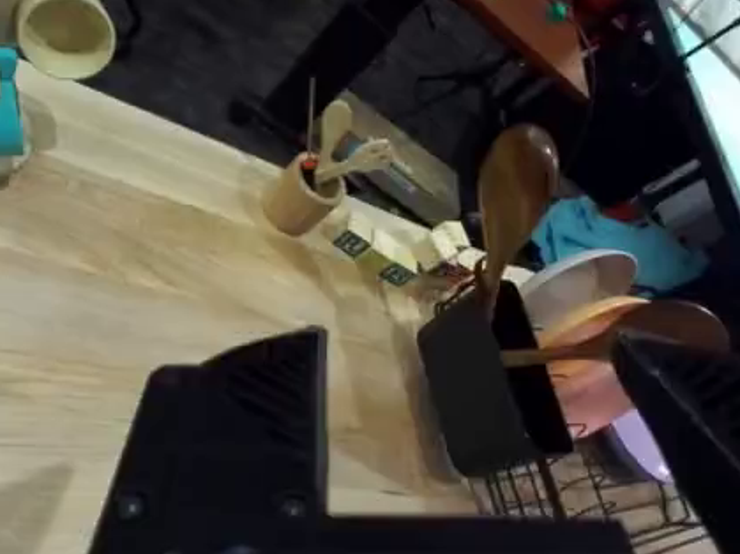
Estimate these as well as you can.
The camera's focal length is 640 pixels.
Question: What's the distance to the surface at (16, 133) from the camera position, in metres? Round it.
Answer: around 0.40 m

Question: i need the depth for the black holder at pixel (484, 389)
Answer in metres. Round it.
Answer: around 0.54 m

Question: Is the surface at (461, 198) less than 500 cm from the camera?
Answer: yes

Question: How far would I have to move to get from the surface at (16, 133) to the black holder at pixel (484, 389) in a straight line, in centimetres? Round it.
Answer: around 39 cm

